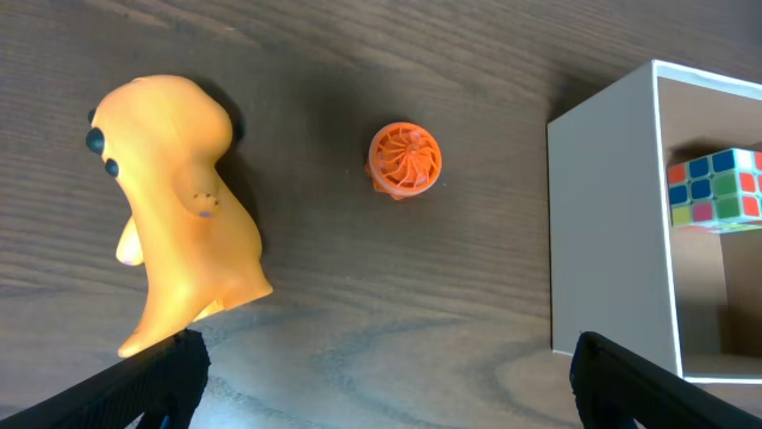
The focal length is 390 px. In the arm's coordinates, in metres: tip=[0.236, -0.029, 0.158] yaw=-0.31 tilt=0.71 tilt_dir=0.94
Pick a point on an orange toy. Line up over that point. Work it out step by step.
Orange toy: pixel (160, 136)
Going straight down, the gripper lands at: (315, 318)
Error right in the image ≈ -0.088 m
Error up in the image ≈ 0.092 m
Image right, in the arm's axes = (cos(yaw), sin(yaw)) = (cos(-0.31), sin(-0.31)) = (0.952, -0.305)
Image up, in the arm's axes = (-sin(yaw), cos(yaw)) = (0.305, 0.952)
Move = error right * image right + error up * image up = -0.088 * (0.952, -0.305) + 0.092 * (0.305, 0.952) = (-0.056, 0.114) m
Target = tip + move = (0.236, -0.029) + (-0.056, 0.114) = (0.180, 0.085) m
Distance to move = sqrt((-0.056)^2 + 0.114^2) = 0.127 m
Already lined up (within 0.02 m)? 0.127 >= 0.02, so no
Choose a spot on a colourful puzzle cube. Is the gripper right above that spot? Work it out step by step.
Colourful puzzle cube: pixel (716, 182)
Going straight down, the gripper lands at: (315, 318)
Error right in the image ≈ 0.310 m
Error up in the image ≈ 0.105 m
Image right, in the arm's axes = (cos(yaw), sin(yaw)) = (cos(-0.31), sin(-0.31)) = (0.952, -0.305)
Image up, in the arm's axes = (-sin(yaw), cos(yaw)) = (0.305, 0.952)
Move = error right * image right + error up * image up = 0.310 * (0.952, -0.305) + 0.105 * (0.305, 0.952) = (0.327, 0.005) m
Target = tip + move = (0.236, -0.029) + (0.327, 0.005) = (0.563, -0.024) m
Distance to move = sqrt(0.327^2 + 0.005^2) = 0.327 m
Lined up (within 0.02 m)? 0.327 >= 0.02, so no
